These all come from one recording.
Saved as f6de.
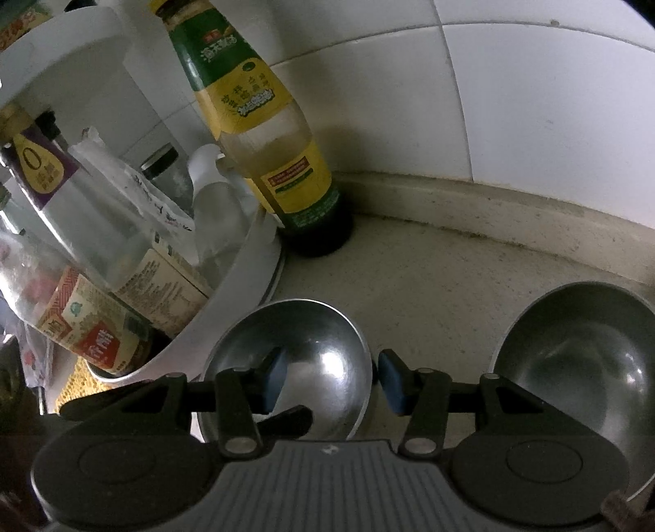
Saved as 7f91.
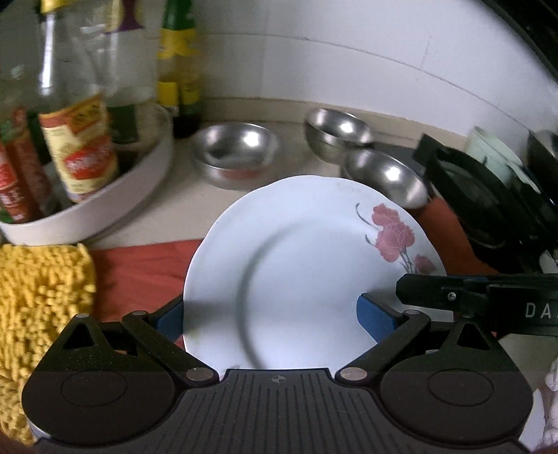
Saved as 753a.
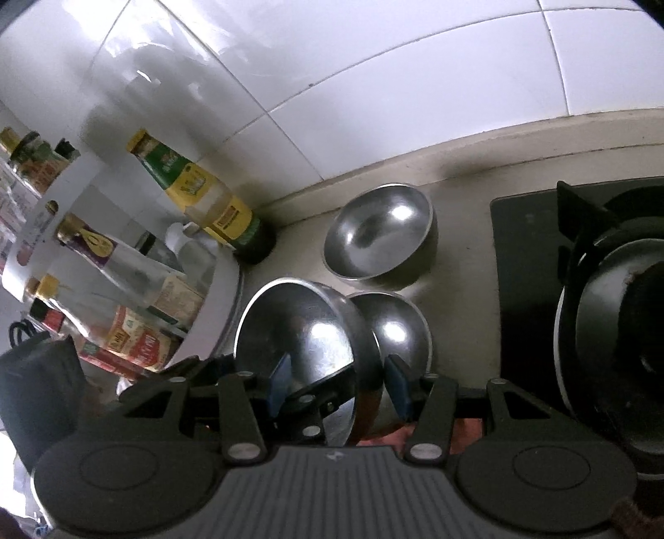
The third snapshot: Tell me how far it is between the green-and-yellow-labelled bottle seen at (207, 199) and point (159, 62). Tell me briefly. I get 0.201 metres.
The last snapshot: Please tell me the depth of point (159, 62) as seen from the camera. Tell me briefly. 0.257 metres.
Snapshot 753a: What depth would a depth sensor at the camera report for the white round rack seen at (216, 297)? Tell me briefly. The camera is 0.390 metres from the white round rack seen at (216, 297).
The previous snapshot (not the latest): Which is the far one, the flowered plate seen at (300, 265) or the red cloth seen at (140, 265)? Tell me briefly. The red cloth lies farther out.
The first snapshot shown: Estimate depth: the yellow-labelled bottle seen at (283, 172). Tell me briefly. Estimated at 0.214 metres.
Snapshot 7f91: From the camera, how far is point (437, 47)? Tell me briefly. Approximately 0.347 metres.
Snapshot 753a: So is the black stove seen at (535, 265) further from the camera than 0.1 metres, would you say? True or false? True
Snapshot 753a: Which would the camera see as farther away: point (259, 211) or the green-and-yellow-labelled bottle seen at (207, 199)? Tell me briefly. point (259, 211)
